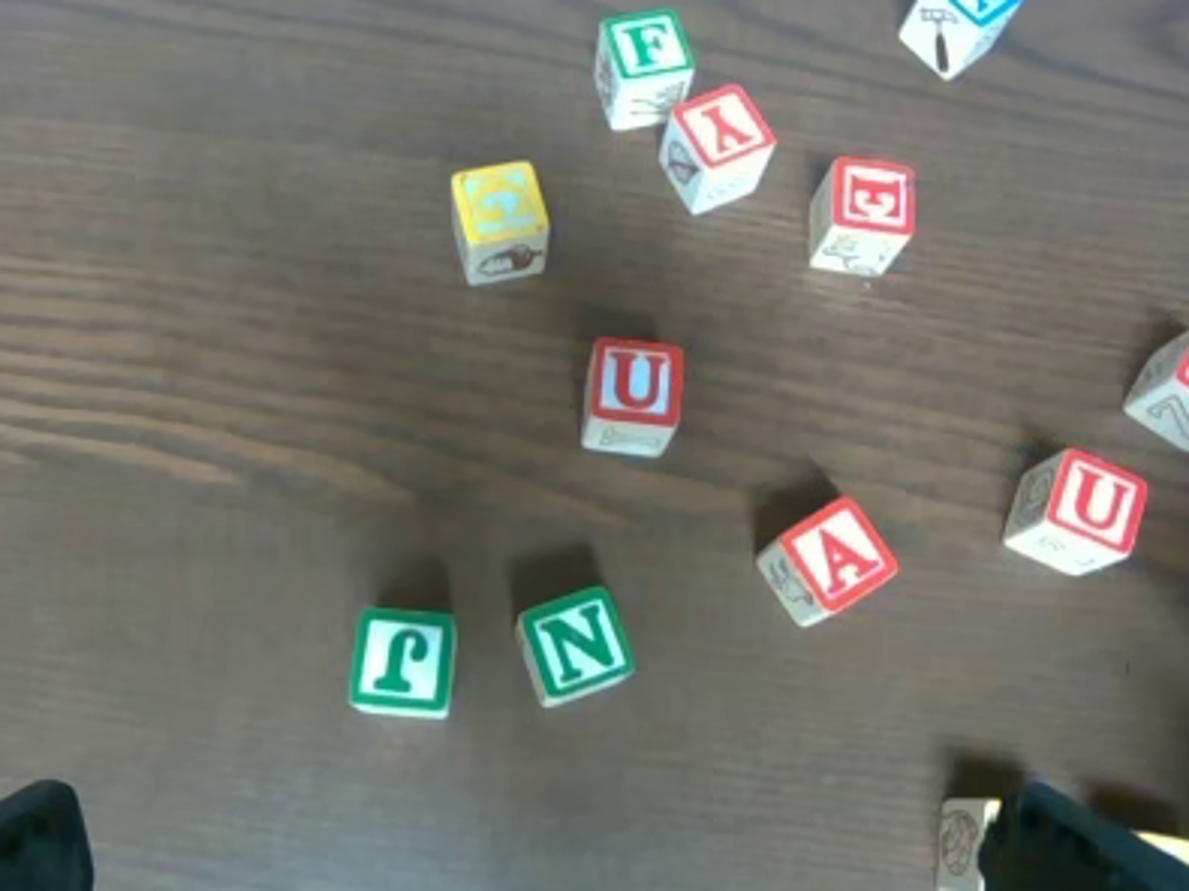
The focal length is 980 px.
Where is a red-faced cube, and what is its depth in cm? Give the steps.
Position in the image: (826, 564)
Edge pixels: (801, 525), (853, 603)
Size in the image = √((853 - 801)² + (603 - 525)²) = 94 px
Physical size ≈ 3.0 cm
Distance from the camera = focal length · physical size / size in the image = 980 · 3.0 / 94 = 31.3 cm
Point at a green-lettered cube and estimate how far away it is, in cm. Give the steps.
Position in the image: (404, 645)
Edge pixels: (398, 715), (407, 613)
Size in the image = √((407 - 398)² + (715 - 613)²) = 102 px
Physical size ≈ 3.1 cm
Distance from the camera = focal length · physical size / size in the image = 980 · 3.1 / 102 = 29.8 cm
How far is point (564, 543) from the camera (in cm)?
34.6
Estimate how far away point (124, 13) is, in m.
0.405
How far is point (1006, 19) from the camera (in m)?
0.390
